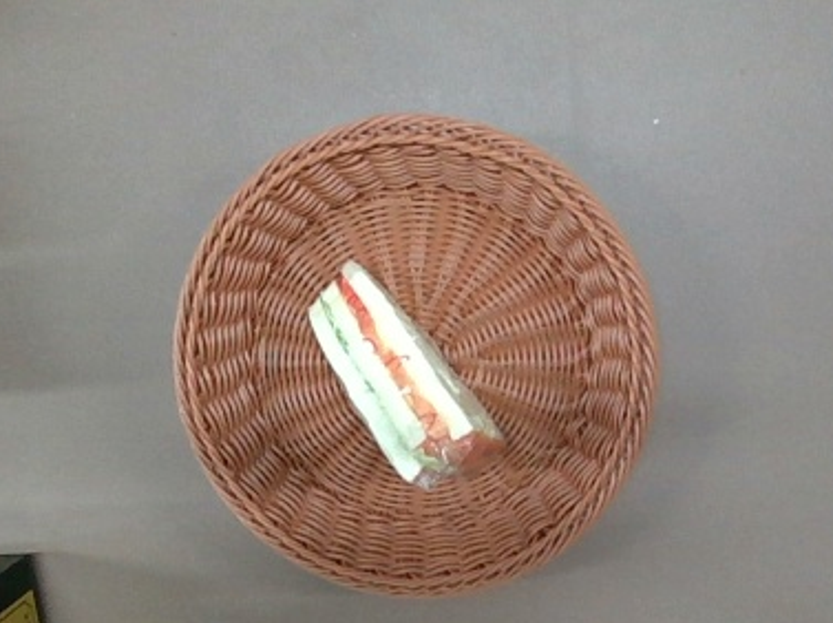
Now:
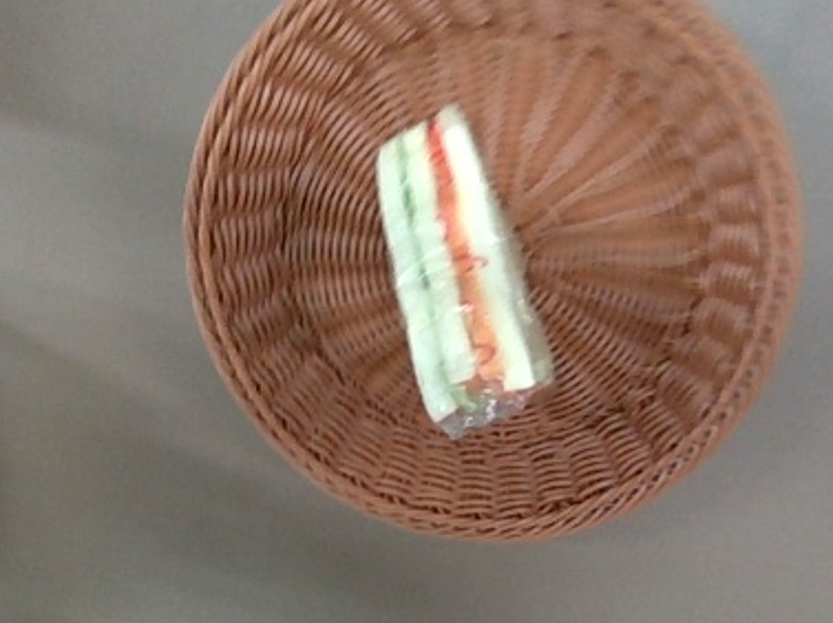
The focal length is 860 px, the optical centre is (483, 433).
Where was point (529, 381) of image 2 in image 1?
[468, 427]
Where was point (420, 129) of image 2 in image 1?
[333, 285]
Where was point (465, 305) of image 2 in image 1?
[403, 390]
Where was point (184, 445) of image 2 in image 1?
[233, 603]
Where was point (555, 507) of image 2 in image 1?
[540, 535]
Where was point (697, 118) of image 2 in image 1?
[528, 206]
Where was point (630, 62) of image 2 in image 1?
[466, 186]
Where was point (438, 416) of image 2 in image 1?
[410, 477]
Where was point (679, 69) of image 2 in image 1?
[501, 177]
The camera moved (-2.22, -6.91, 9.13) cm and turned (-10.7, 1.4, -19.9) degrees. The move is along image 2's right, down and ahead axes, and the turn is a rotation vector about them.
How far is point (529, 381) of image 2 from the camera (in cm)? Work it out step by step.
In image 1: (468, 427)
Lens distortion: small
Corrected for the turn = (468, 427) rotated by (10.7, -1.4, 19.9) degrees = (478, 259)
Disparity in y = 259 − 381 = -122 px
Pixels from centre = 259 − 433 = -174 px
Depth = (focal length × move down − pixels from centre × move ahead) / disparity = (860 × (-6.91) − (-174) × 9.13) / (-122) = (-5942.6 − (-1588.62)) / (-122) = -4353.98 / (-122) = 35.7 cm
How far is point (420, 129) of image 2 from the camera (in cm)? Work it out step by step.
In image 1: (333, 285)
Lens distortion: small
Corrected for the turn = (333, 285) rotated by (10.7, -1.4, 19.9) degrees = (394, 65)
Disparity in y = 65 − 129 = -64 px
Pixels from centre = 65 − 433 = -368 px
Depth = (focal length × move down − pixels from centre × move ahead) / disparity = (860 × (-6.91) − (-368) × 9.13) / (-64) = (-5942.6 − (-3359.84)) / (-64) = -2582.76 / (-64) = 40.4 cm
